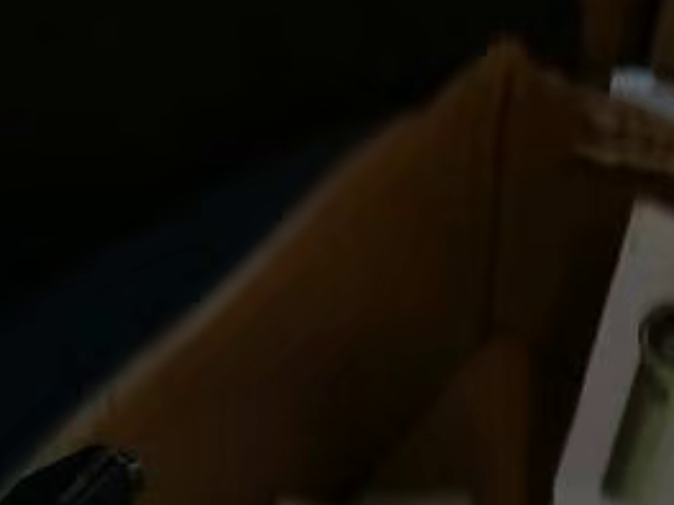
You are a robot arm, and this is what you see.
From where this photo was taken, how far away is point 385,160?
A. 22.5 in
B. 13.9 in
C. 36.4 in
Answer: B
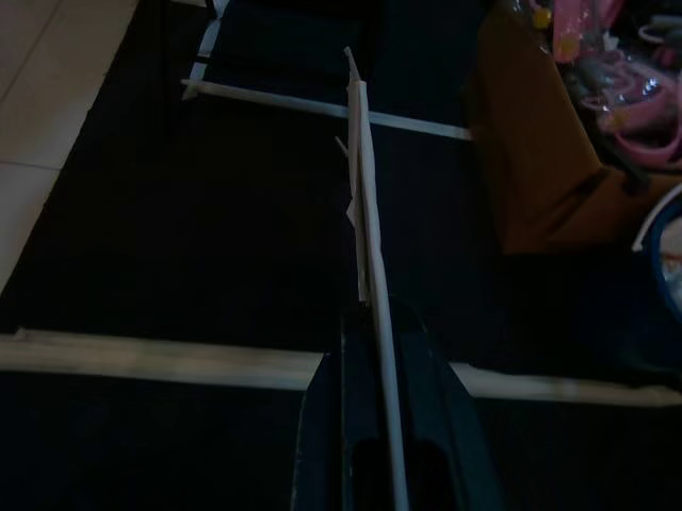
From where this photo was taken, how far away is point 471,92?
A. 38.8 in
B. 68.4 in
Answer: A
